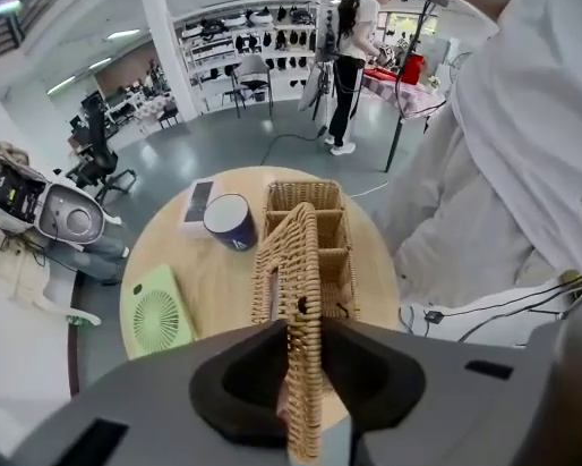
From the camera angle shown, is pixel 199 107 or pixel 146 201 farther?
pixel 199 107

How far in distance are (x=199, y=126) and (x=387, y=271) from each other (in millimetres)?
2876

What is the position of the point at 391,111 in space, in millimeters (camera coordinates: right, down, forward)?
(1462, -1801, 1963)

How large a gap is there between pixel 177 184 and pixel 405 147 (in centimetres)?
243.8

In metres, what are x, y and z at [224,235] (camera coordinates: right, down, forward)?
(-0.099, 0.004, 0.246)

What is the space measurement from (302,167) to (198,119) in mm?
2145

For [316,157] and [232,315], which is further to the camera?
[316,157]

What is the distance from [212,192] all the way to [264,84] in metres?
2.190

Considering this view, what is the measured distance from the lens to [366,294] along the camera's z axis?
262mm

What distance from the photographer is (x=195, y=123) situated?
7.208 ft

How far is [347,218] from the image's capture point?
9.33 inches

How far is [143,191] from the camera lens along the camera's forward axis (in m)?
1.572

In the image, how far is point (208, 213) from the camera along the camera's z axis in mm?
257

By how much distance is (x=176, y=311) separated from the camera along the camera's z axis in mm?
248

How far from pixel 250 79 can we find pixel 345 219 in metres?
2.560

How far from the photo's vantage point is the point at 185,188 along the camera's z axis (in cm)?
148.8

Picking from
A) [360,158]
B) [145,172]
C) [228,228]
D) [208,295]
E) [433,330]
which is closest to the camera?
[228,228]

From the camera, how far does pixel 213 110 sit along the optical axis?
2.380m

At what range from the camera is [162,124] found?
2385 millimetres

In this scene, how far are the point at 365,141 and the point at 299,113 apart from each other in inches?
38.22

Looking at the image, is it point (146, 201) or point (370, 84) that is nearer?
point (370, 84)

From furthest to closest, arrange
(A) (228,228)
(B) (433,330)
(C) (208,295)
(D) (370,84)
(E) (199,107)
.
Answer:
(E) (199,107)
(D) (370,84)
(B) (433,330)
(C) (208,295)
(A) (228,228)

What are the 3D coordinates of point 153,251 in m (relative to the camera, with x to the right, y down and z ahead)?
(-0.317, 0.042, 0.336)
